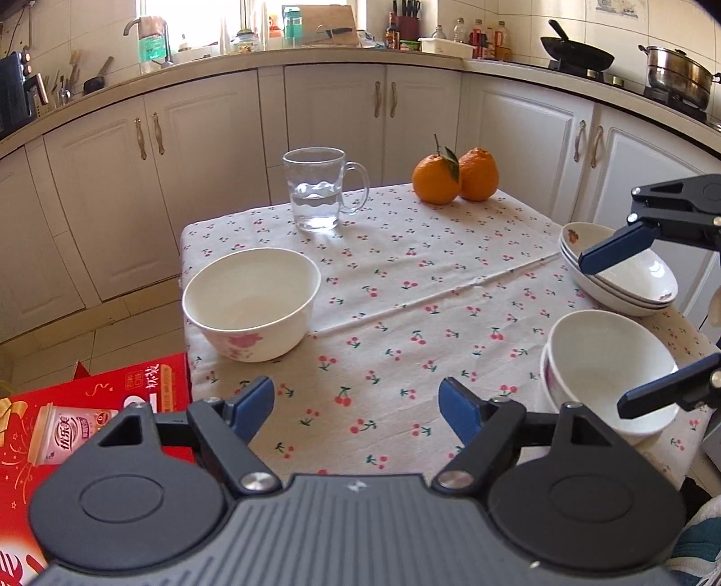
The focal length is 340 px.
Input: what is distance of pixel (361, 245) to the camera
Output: ~40.5 centimeters.
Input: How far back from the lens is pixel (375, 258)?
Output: ~38.2 centimeters.
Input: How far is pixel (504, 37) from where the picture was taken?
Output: ~120.8 centimeters.
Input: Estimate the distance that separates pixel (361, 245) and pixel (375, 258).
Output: ~3.4 centimeters.
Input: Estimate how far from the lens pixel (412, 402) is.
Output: ~23.5 centimeters.
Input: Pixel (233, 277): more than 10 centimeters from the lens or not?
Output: Yes.
